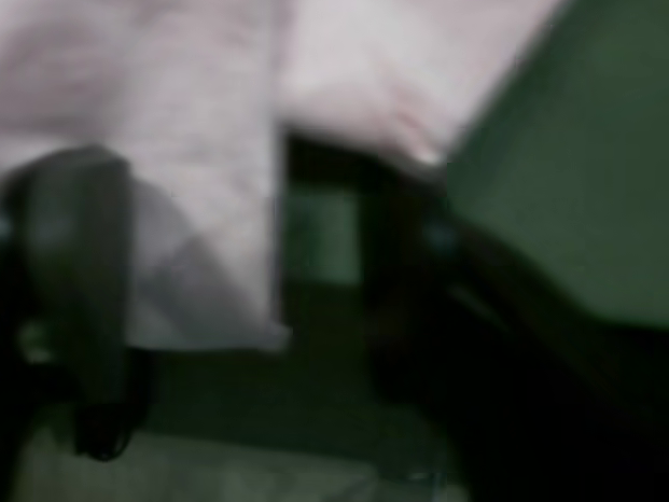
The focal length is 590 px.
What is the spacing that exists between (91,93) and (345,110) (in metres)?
0.046

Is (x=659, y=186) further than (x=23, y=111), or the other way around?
(x=659, y=186)

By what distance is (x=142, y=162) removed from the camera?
0.103 meters

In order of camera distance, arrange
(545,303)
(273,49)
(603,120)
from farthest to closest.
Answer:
1. (603,120)
2. (273,49)
3. (545,303)

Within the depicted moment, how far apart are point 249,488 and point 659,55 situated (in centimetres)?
96.8

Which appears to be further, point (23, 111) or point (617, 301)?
point (617, 301)

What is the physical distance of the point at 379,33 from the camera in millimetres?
111

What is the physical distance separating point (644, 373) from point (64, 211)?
0.074 meters

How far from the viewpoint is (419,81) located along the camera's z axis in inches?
4.35

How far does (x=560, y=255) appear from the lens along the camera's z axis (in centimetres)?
14.1

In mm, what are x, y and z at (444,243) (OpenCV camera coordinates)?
(15, -1, 86)

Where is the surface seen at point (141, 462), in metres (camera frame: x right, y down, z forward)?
(-0.318, 0.349, 0.938)

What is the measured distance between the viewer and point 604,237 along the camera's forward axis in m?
0.142

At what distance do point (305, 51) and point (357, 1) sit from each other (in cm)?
1.6

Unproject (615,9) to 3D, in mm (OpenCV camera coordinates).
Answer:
(57, -50, 131)

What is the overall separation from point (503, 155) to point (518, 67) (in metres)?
0.019

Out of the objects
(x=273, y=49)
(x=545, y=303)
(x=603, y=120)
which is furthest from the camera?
(x=603, y=120)

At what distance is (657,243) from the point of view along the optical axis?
14.4cm

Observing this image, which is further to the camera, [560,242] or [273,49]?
[560,242]

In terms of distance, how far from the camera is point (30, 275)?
0.255ft

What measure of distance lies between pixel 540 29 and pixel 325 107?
50 millimetres

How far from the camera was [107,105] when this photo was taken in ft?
0.331

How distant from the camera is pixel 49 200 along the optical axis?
7.9 cm
